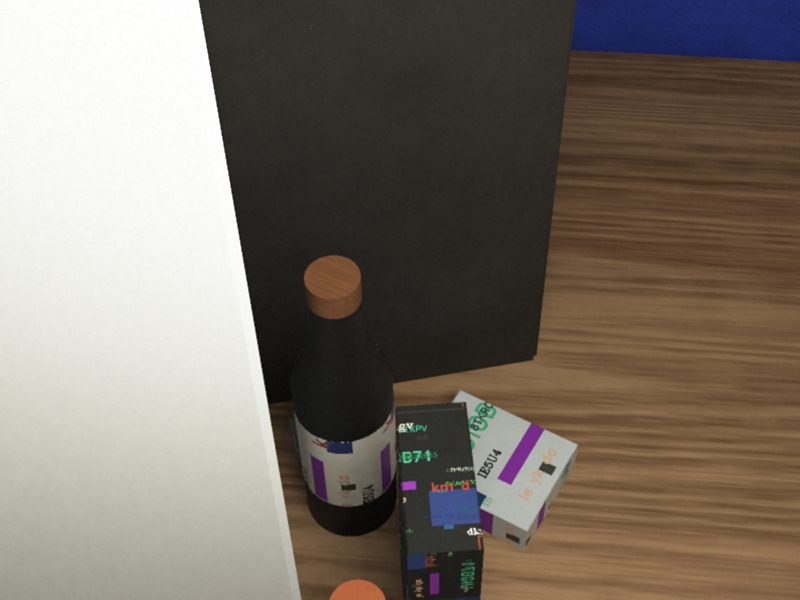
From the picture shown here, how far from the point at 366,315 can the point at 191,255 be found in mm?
495

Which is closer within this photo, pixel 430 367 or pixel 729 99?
pixel 430 367

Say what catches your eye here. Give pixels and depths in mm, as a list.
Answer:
- box (438, 504): 656 mm

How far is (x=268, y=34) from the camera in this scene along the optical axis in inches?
26.05

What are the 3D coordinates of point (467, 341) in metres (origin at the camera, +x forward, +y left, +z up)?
(0.902, -0.047, -0.029)

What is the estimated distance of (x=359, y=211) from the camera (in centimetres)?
77.8

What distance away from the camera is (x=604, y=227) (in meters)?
1.013

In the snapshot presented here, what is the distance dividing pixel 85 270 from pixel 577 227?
0.694 meters

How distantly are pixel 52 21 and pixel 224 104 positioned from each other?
0.401m

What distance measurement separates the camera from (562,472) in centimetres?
84.9

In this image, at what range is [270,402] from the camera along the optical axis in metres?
0.914

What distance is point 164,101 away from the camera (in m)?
0.319

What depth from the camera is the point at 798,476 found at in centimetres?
87.3

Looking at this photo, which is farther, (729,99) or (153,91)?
(729,99)

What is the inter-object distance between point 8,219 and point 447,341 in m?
0.578

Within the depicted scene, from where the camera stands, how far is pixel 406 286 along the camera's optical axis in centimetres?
84.2

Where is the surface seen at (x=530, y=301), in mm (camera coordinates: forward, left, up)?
(880, -88, -1)

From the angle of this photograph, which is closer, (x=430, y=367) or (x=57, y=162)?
(x=57, y=162)
